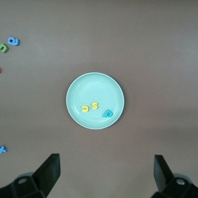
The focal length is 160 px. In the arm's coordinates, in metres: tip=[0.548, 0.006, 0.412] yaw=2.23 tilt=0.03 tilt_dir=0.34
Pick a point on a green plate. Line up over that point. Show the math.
Green plate: pixel (94, 86)
Where the gripper would land: (115, 100)
Error right in the picture: about -0.074 m
Error up in the picture: about 0.053 m
Picture right, in the arm's axes = (cos(yaw), sin(yaw)) = (cos(2.23), sin(2.23)) = (-0.612, 0.790)
Picture up, in the arm's axes = (-sin(yaw), cos(yaw)) = (-0.790, -0.612)
Move = error right * picture right + error up * picture up = -0.074 * (-0.612, 0.790) + 0.053 * (-0.790, -0.612) = (0.003, -0.091) m
Target = tip + move = (0.548, 0.006) + (0.003, -0.091) = (0.551, -0.085) m
Distance to move = sqrt(0.003^2 + (-0.091)^2) = 0.091 m
Lined up already (within 0.02 m)? 0.091 >= 0.02, so no
